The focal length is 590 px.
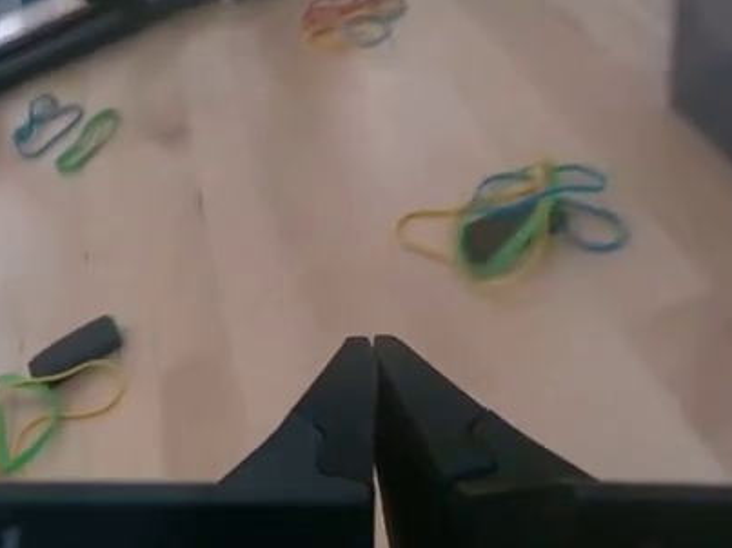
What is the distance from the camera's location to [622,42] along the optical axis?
405 millimetres

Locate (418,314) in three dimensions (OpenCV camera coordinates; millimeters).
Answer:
(27, 22, 317)

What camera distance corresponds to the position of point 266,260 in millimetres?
364

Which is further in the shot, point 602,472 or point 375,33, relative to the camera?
point 375,33

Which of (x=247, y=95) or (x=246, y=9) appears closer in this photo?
(x=247, y=95)

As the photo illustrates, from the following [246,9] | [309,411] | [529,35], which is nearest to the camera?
[309,411]

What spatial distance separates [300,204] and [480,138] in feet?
0.399

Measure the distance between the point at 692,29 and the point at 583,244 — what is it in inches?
4.67

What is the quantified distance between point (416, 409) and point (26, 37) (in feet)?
2.240

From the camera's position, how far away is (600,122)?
36.7 centimetres

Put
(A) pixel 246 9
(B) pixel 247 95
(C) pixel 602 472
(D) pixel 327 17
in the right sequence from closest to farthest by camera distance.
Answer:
1. (C) pixel 602 472
2. (B) pixel 247 95
3. (D) pixel 327 17
4. (A) pixel 246 9

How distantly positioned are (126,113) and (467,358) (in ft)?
1.241

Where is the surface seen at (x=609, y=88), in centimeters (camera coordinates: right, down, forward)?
(15.0, -11.6, 38.3)

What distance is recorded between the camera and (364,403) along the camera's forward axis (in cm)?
7.8

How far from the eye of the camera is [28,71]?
577mm

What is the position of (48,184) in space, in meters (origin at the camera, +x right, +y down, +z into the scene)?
(-0.264, -0.075, 0.467)

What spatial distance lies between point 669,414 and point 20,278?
16.13 inches

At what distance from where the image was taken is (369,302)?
1.078 ft

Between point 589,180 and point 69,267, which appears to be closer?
point 589,180

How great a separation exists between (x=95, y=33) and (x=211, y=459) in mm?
481

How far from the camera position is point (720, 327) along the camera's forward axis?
279 millimetres

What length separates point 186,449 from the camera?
0.299 meters

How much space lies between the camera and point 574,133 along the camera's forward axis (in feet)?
1.205
